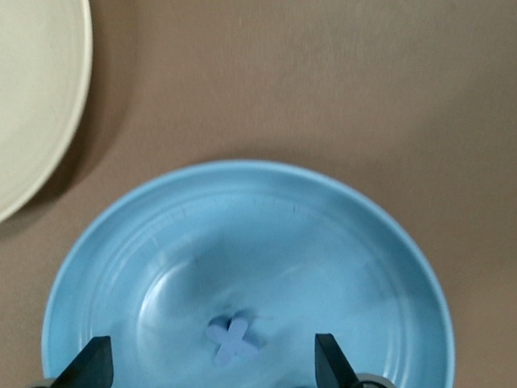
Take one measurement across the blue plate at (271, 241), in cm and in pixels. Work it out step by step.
Real size ≈ 18.2 cm
Opposite edges: (51, 294), (442, 294)
Apparent size = 442 - 51 = 391 px
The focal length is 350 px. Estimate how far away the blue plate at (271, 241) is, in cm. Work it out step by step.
Depth = focal length * real size / apparent size = 350 * 18.2 / 391 = 16.3 cm
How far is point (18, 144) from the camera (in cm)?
17.7
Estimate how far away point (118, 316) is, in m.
0.187
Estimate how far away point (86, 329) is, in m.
0.183
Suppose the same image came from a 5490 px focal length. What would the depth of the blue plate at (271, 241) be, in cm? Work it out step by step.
Depth = focal length * real size / apparent size = 5490 * 18.2 / 391 = 255.5 cm
